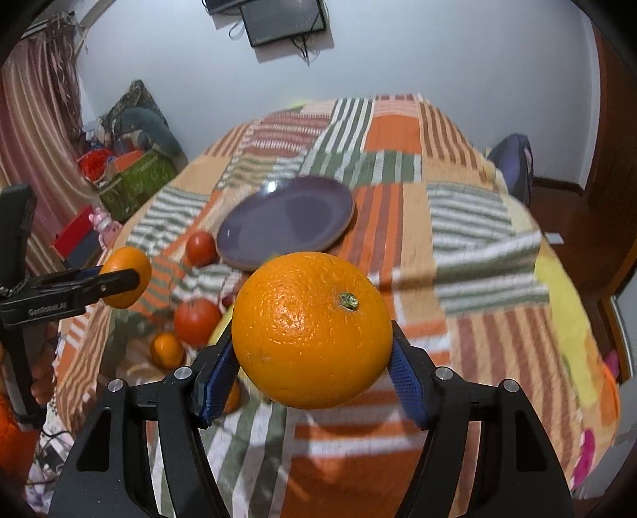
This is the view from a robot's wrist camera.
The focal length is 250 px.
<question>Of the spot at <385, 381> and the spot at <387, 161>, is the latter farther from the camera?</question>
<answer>yes</answer>
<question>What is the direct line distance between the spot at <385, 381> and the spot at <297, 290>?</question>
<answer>~11.5 cm</answer>
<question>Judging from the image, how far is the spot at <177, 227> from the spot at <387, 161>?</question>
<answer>~40.5 cm</answer>
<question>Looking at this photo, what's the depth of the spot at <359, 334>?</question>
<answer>~8.5 cm</answer>
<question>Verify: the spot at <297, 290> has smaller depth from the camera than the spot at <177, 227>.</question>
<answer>yes</answer>
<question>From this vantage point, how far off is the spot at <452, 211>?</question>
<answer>~26.7 cm</answer>
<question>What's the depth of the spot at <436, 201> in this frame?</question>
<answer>~28.4 cm</answer>
